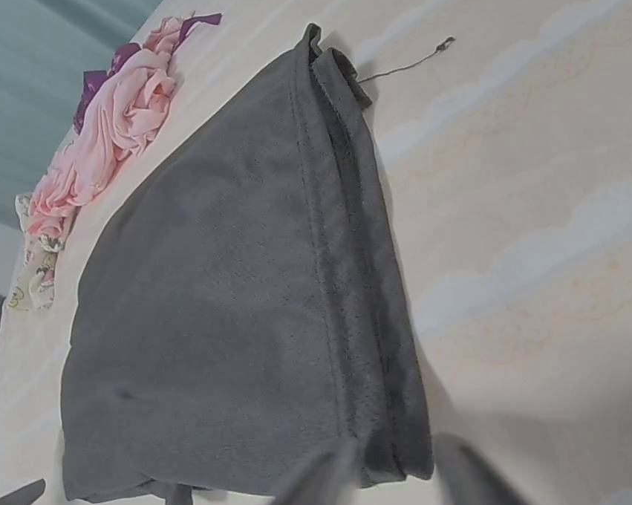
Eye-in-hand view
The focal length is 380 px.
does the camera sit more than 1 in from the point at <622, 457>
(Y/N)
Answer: Y
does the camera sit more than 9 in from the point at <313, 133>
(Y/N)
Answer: N
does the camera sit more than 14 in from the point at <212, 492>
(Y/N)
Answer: N
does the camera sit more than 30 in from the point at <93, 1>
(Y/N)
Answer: Y
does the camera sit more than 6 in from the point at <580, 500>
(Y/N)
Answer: N
